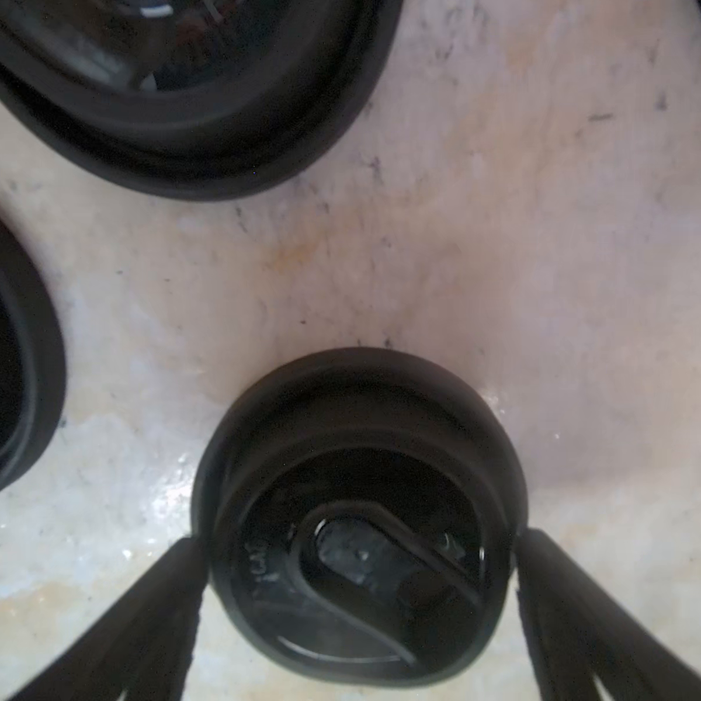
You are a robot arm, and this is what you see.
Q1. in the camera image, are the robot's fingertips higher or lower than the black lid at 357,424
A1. lower

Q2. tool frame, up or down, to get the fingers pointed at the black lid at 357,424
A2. up

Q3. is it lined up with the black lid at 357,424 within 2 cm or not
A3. no

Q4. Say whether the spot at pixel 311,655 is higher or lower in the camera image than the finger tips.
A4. lower

